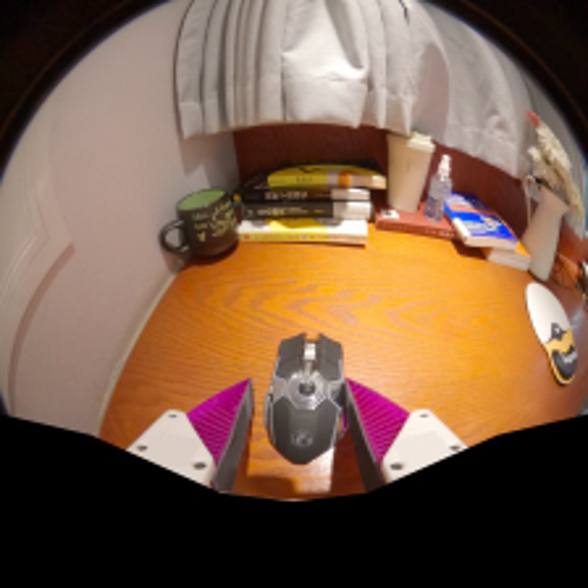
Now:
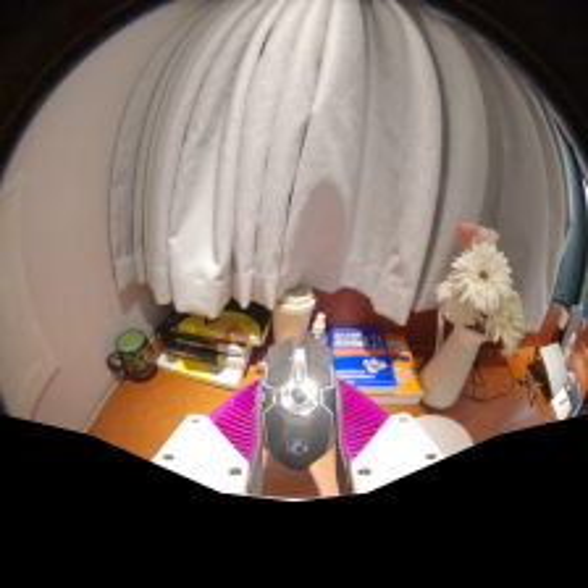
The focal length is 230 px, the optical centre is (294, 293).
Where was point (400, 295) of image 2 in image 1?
[508, 147]
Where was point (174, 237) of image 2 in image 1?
[290, 52]
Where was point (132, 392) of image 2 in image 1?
[201, 279]
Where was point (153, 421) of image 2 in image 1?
[250, 306]
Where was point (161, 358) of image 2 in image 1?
[243, 224]
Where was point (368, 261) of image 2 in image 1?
[465, 123]
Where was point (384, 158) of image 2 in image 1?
out of view
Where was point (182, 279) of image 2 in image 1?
[309, 83]
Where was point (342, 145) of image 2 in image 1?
out of view
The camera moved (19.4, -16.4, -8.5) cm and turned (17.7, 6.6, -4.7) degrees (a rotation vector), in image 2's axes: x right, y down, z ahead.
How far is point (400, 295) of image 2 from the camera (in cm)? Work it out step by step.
Same point in image 1: (508, 147)
Lens distortion: too large to triangulate
Depth by eye ≈ 38.0 cm
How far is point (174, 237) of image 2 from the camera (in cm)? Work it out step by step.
Same point in image 1: (290, 52)
Lens distortion: too large to triangulate
Depth by eye ≈ 33.7 cm
